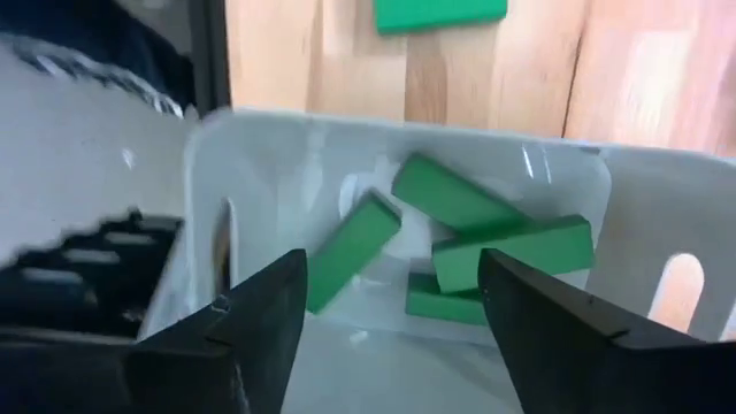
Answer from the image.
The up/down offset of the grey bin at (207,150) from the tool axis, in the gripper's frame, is 2.6 centimeters up.
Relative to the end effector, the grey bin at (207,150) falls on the left.
